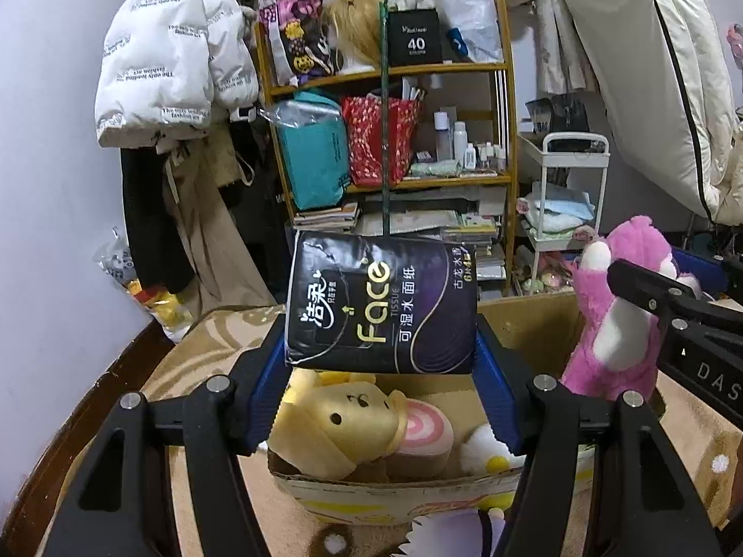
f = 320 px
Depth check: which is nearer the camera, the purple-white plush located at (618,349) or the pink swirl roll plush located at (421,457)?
The purple-white plush.
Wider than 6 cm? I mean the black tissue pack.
No.
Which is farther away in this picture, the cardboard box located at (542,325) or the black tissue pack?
The cardboard box.
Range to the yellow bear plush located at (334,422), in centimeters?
14.6 cm.
